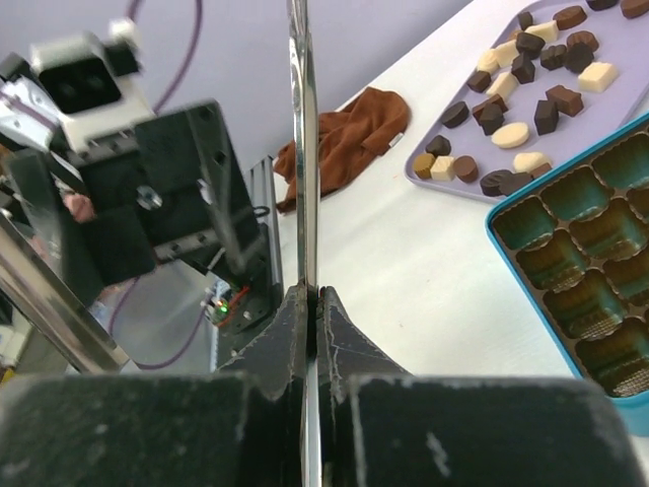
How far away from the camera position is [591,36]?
1.557 ft

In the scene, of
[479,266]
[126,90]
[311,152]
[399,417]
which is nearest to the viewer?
[399,417]

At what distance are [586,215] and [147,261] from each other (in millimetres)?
335

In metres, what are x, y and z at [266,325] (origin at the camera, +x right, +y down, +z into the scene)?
(-0.076, 0.106, 0.570)

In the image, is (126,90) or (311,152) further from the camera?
(126,90)

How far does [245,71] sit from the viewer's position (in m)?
0.78

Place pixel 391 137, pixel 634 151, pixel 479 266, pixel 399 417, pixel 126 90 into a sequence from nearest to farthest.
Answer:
pixel 399 417
pixel 126 90
pixel 634 151
pixel 479 266
pixel 391 137

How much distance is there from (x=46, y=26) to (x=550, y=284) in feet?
2.62

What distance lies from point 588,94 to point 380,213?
253 mm

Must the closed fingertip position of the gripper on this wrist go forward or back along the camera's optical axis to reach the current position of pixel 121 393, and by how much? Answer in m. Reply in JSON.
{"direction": "back", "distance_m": 0.116}

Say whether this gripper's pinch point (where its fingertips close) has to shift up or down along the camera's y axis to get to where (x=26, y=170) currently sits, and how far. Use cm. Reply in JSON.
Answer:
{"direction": "up", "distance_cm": 6.2}

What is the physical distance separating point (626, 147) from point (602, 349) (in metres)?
0.16

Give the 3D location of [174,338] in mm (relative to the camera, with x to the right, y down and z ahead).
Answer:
(-241, 153, 701)

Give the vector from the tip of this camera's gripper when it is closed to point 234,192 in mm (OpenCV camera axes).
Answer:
(-57, -52, 146)

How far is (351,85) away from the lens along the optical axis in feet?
2.69

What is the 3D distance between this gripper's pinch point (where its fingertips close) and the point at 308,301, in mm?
26

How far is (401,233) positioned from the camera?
0.51 meters

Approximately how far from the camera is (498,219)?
0.37 metres

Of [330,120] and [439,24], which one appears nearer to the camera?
[330,120]

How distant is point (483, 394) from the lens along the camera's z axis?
1.31 inches

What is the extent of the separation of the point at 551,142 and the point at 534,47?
0.500 feet

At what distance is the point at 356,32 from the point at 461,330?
1.902 feet

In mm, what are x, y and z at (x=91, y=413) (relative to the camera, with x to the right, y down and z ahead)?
(-17, 13, 32)

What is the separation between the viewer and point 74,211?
0.972 ft

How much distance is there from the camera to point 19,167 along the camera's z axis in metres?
0.26

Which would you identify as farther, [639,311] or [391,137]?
[391,137]

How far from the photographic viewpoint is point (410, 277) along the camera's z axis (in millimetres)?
465
